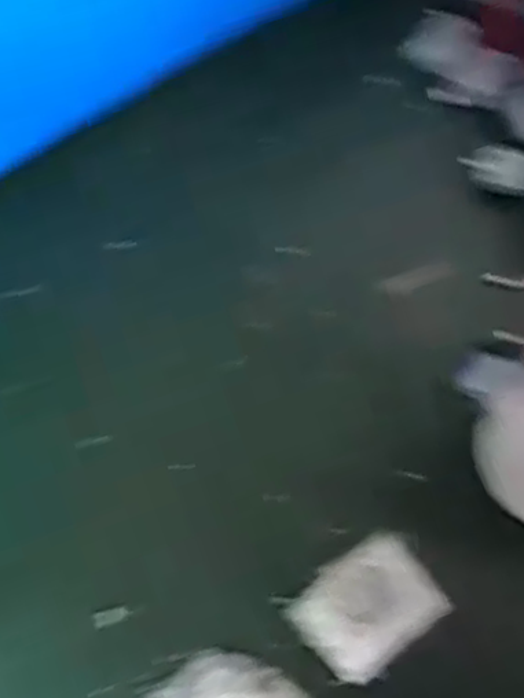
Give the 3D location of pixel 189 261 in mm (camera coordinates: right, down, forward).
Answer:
(-34, -41, 465)

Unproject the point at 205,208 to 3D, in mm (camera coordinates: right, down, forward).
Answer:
(-26, -65, 457)

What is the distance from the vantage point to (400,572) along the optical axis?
37.5 centimetres

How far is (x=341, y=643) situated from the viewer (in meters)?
0.369

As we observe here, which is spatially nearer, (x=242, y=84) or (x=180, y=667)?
(x=180, y=667)

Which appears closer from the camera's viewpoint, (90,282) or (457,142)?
(457,142)

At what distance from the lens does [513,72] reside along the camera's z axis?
1.352 feet

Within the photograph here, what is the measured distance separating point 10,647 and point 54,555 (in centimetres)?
4.5

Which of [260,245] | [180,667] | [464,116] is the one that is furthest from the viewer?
[260,245]

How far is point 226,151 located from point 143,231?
54mm

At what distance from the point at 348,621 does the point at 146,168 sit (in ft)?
0.725

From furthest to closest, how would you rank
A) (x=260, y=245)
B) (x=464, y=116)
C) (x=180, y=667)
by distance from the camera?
(x=260, y=245) > (x=464, y=116) > (x=180, y=667)

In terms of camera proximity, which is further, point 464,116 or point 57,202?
point 57,202

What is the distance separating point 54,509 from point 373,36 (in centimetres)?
26.0

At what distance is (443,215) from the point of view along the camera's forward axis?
420mm

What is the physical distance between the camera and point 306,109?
0.435 metres

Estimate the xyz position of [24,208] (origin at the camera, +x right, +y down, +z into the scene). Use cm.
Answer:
(-11.0, -6.5, 46.2)

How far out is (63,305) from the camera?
0.471 meters

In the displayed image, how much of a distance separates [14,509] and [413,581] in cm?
19.8

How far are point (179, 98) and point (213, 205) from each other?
5.0 cm

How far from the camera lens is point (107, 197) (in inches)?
18.21

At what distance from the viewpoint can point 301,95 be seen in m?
0.435

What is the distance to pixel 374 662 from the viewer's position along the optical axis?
0.369m
